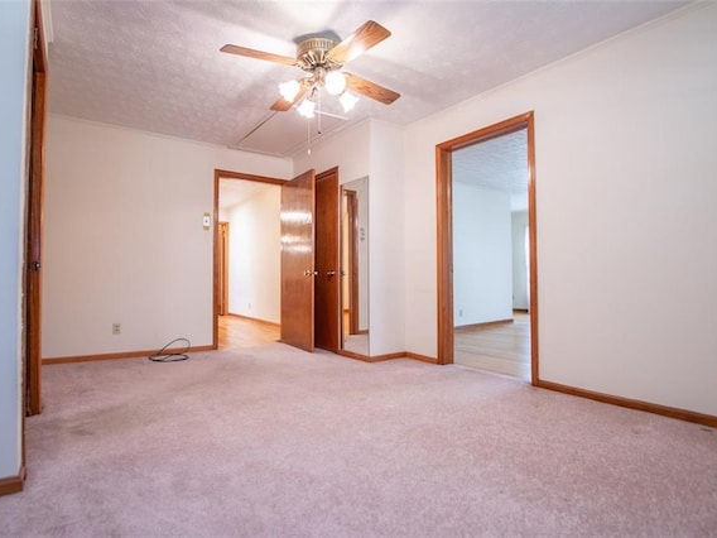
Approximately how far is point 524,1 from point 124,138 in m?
3.88

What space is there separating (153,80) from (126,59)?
1.00 ft

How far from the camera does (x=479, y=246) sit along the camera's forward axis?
669cm

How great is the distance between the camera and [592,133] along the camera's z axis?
2.76 metres

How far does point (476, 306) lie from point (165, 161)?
5001 mm

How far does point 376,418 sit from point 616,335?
1651 millimetres

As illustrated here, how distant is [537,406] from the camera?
2.58 meters

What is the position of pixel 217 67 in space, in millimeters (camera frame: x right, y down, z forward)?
(-1027, -1463, 2860)

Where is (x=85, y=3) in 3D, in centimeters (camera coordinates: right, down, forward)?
(-151, -147, 215)

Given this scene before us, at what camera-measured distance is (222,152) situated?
4.72 m

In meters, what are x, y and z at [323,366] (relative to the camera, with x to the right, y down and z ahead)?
(-0.32, 0.90, 3.66)

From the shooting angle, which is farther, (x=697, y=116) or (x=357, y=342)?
(x=357, y=342)

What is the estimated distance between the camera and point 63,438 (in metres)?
1.96

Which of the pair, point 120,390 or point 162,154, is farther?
point 162,154

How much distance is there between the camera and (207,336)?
14.8ft

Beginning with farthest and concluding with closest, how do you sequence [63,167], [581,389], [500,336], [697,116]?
[500,336] → [63,167] → [581,389] → [697,116]

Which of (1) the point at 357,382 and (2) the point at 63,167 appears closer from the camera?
(1) the point at 357,382

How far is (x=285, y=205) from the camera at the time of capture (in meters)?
5.07

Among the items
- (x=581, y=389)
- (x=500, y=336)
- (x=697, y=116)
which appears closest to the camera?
(x=697, y=116)

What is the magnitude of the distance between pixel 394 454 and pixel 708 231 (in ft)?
6.95

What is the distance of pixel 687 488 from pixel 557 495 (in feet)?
1.74

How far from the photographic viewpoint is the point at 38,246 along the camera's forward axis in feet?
7.51

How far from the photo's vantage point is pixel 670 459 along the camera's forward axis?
1.83m
